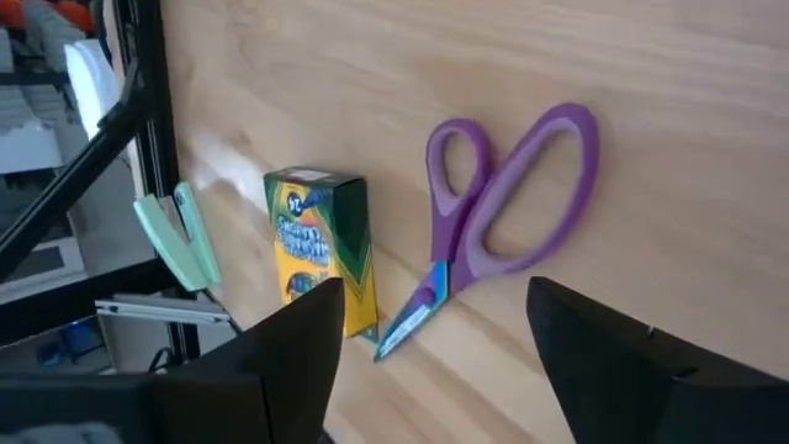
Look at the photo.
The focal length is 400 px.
Q1. Would moving the gripper 0.2 m in its pointing direction leave it still before the crayon box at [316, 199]? Reply YES or NO.
A1. NO

Q2. What side-to-side motion aligns the claw with the crayon box? Tell me briefly.
A2. Maybe 0.057 m left.

